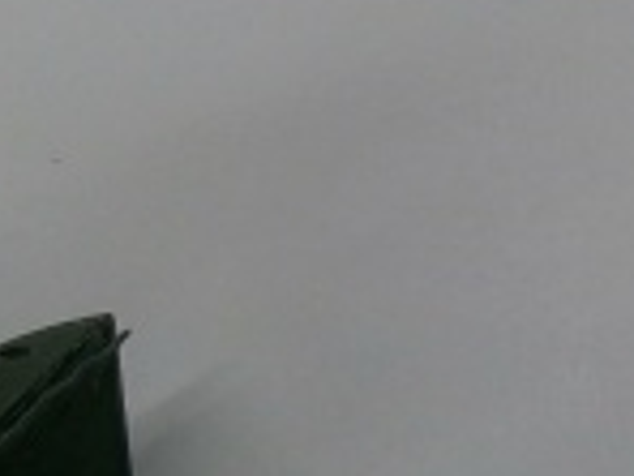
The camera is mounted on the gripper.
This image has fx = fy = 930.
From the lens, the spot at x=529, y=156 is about 0.122 m away.
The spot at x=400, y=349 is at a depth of 0.109 m.
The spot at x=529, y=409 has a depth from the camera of 0.103 m.
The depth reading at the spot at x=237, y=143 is 0.128 m.
